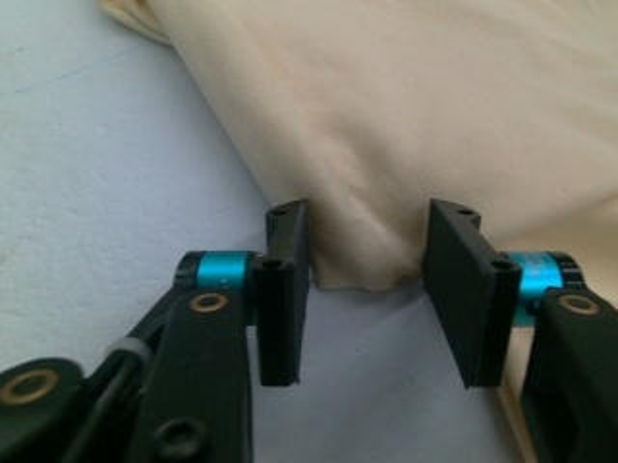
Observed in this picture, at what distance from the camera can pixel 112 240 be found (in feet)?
0.381

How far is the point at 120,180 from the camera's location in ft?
0.408

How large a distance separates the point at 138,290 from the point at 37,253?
2.9 cm

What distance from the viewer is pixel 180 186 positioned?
0.406ft

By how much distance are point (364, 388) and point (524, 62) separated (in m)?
0.123

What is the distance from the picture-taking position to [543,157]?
0.115 meters

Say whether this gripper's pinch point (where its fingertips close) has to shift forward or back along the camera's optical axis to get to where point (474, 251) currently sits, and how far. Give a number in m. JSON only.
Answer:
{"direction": "back", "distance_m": 0.037}

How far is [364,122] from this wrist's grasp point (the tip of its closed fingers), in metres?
0.032

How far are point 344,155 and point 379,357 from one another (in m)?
0.052

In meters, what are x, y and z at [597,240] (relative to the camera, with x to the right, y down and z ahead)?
(0.074, 0.002, 0.103)

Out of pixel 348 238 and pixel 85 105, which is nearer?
pixel 348 238

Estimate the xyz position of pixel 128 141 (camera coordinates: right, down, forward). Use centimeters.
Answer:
(-5.5, -2.7, 13.0)

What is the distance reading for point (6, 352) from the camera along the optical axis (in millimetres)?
103

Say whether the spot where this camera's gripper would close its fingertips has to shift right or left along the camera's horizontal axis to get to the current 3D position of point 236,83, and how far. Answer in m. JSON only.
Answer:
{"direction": "left", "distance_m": 0.035}

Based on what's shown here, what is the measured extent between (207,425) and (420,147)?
86mm

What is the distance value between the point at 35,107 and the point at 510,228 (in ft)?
0.476

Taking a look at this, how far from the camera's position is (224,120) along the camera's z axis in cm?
12.1

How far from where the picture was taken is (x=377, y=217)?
0.100 metres

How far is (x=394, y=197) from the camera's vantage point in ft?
0.338

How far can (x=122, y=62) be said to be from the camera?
0.473 ft

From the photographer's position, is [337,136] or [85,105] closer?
[337,136]

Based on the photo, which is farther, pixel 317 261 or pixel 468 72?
pixel 468 72

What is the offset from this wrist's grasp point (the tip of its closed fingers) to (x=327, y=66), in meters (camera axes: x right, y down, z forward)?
(-0.010, -0.052, 0.017)

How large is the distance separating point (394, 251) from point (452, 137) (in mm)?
42

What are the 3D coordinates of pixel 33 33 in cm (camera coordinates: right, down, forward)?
(-9.5, -6.9, 15.0)
